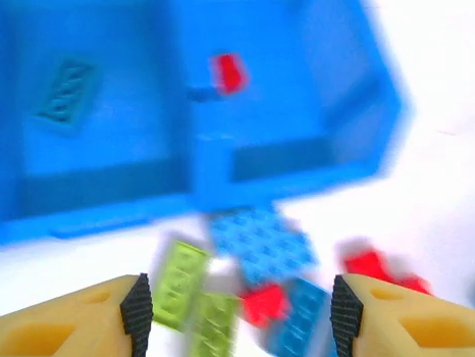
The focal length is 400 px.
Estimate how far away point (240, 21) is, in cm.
42.3
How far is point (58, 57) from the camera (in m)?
0.37
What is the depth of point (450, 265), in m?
0.39
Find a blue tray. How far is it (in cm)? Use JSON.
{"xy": [77, 17], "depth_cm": 38.3}
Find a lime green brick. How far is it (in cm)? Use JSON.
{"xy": [179, 281], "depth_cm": 32.2}
